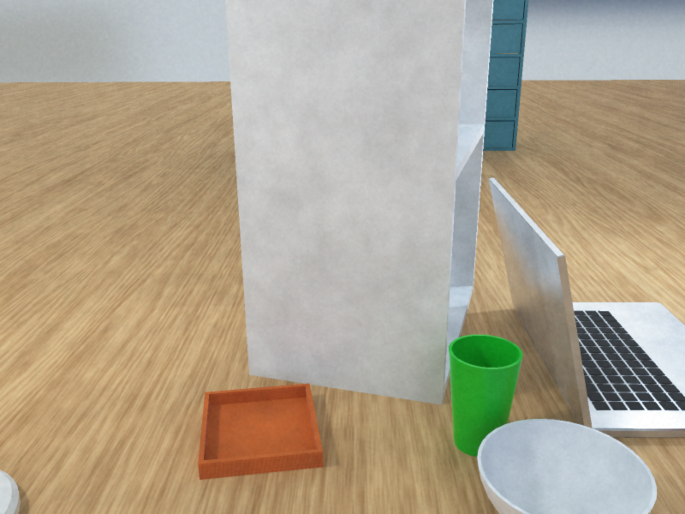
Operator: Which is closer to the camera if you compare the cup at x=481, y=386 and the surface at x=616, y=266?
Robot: cup at x=481, y=386
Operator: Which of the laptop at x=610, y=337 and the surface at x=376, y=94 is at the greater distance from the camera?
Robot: laptop at x=610, y=337
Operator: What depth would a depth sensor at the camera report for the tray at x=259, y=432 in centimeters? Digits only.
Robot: 69.3
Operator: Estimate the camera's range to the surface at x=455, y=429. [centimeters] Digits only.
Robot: 66.3
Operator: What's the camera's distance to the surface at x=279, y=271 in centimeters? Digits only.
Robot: 75.0
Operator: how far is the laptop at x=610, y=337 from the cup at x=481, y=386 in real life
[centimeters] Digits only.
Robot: 34.7
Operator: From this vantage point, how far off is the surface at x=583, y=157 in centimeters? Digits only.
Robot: 213.2
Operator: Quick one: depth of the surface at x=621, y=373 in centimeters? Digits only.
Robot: 78.4
